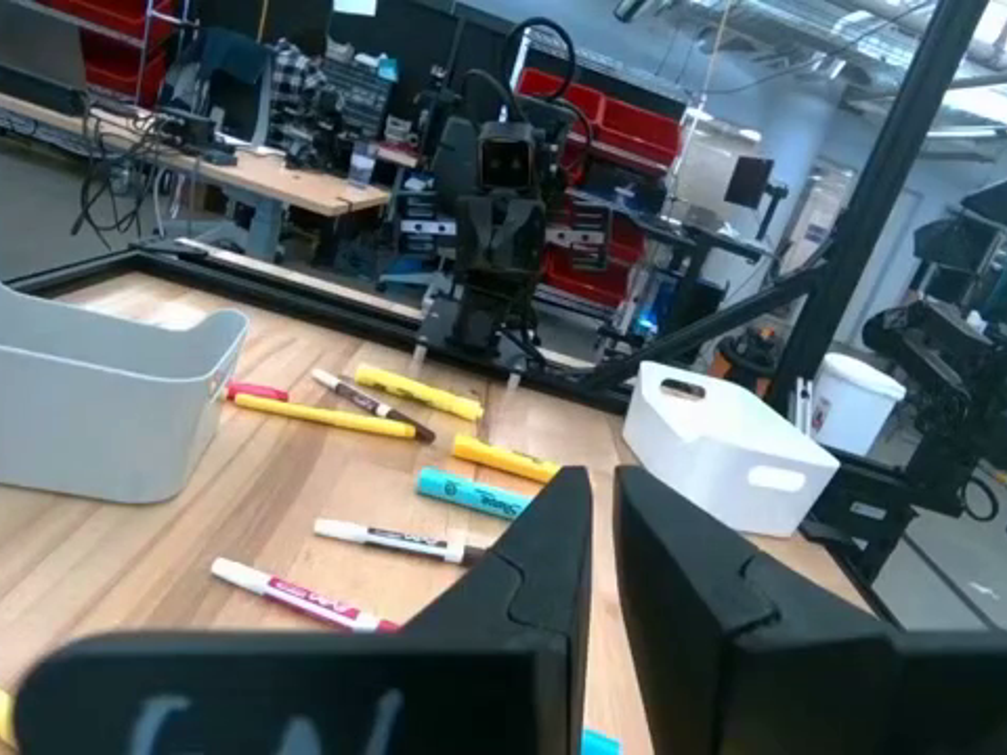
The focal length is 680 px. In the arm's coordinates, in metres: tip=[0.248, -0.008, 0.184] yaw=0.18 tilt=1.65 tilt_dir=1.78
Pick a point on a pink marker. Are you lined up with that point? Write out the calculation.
Pink marker: at (326, 609)
Going straight down, the gripper lands: below the picture
Gap right in the picture ~ -0.065 m
Gap up in the picture ~ 0.199 m
Picture right, in the arm's axes = (cos(yaw), sin(yaw)) = (cos(0.18), sin(0.18)) = (0.984, 0.179)
Picture up, in the arm's axes = (-sin(yaw), cos(yaw)) = (-0.179, 0.984)
Move = gap right * picture right + gap up * picture up = -0.065 * (0.984, 0.179) + 0.199 * (-0.179, 0.984) = (-0.100, 0.184) m
Goal = tip + move = (0.248, -0.008) + (-0.100, 0.184) = (0.148, 0.176) m
Length of the move = sqrt((-0.100)**2 + 0.184**2) = 0.209 m
Lined up (within 0.02 m)? 0.209 >= 0.02, so no
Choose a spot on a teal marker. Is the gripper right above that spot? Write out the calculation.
Teal marker: at (443, 485)
Going straight down, the gripper lands: below the picture
Gap right in the picture ~ -0.032 m
Gap up in the picture ~ 0.350 m
Picture right, in the arm's axes = (cos(yaw), sin(yaw)) = (cos(0.18), sin(0.18)) = (0.984, 0.179)
Picture up, in the arm's axes = (-sin(yaw), cos(yaw)) = (-0.179, 0.984)
Move = gap right * picture right + gap up * picture up = -0.032 * (0.984, 0.179) + 0.350 * (-0.179, 0.984) = (-0.094, 0.339) m
Goal = tip + move = (0.248, -0.008) + (-0.094, 0.339) = (0.154, 0.331) m
Length of the move = sqrt((-0.094)**2 + 0.339**2) = 0.352 m
Lined up (within 0.02 m)? 0.352 >= 0.02, so no
